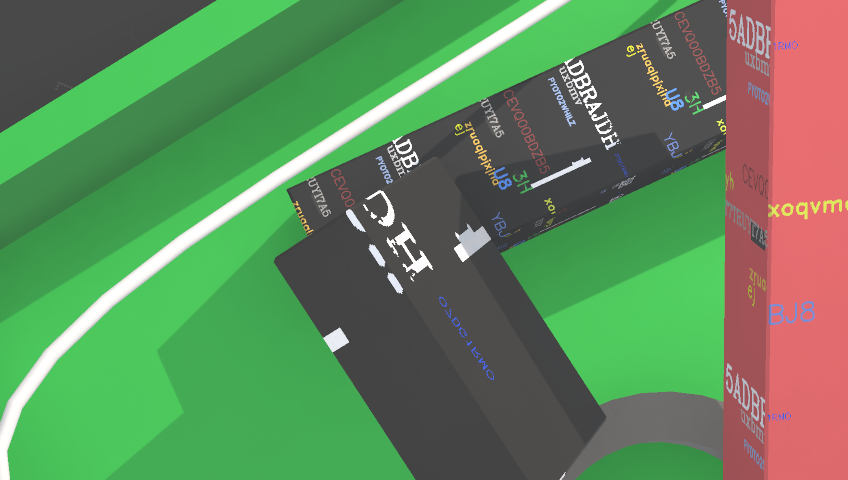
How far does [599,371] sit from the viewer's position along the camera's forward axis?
62.1 centimetres

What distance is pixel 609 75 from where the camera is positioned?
58.6 centimetres

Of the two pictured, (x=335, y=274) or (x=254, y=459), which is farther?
(x=254, y=459)

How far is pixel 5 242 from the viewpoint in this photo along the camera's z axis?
62.1 cm

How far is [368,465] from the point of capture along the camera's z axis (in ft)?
2.02

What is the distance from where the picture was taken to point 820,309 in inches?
20.35

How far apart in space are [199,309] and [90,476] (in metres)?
0.06

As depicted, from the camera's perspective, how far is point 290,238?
2.054 feet

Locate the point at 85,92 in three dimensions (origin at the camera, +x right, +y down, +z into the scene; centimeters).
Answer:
(-9.5, -4.1, 55.9)

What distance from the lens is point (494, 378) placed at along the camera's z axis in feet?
1.72

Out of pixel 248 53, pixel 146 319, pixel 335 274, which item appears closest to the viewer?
pixel 335 274

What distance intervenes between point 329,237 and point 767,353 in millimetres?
118

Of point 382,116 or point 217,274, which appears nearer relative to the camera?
point 382,116

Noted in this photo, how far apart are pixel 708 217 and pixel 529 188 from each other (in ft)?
0.24

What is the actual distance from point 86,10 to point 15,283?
0.298ft

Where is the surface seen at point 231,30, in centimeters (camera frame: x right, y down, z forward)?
(-5.4, -5.9, 56.1)

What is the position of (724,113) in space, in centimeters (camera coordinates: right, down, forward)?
(8.8, -3.7, 58.5)

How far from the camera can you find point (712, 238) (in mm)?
626

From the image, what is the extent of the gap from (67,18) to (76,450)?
0.14 metres

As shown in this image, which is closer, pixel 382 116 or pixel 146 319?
pixel 382 116

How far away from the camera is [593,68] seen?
587 millimetres

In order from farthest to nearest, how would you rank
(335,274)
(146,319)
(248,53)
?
1. (146,319)
2. (248,53)
3. (335,274)

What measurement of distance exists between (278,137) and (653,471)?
0.517ft
